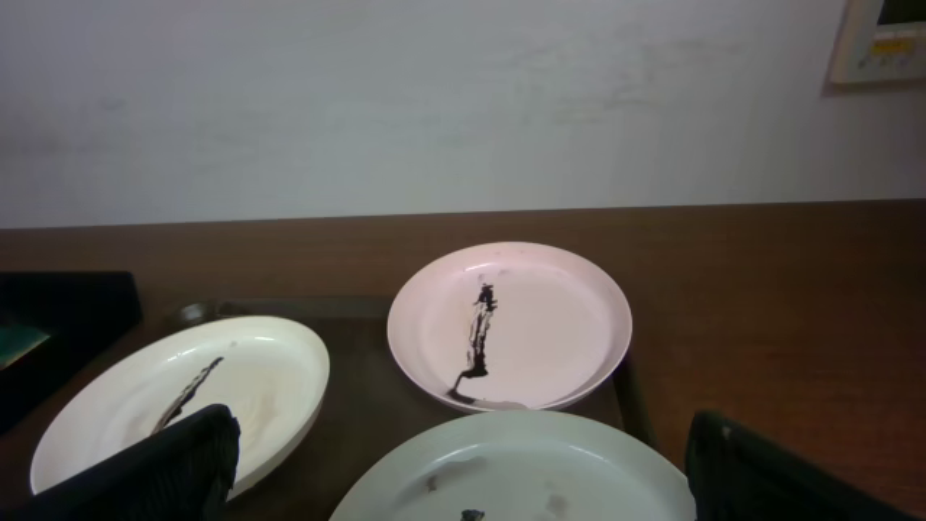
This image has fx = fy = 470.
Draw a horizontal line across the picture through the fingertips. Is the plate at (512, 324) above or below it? above
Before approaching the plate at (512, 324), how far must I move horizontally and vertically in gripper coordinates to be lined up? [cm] right: 4.2 / down: 13.7
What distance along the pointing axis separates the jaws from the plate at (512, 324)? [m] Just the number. 0.255
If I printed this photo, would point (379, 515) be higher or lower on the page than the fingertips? lower
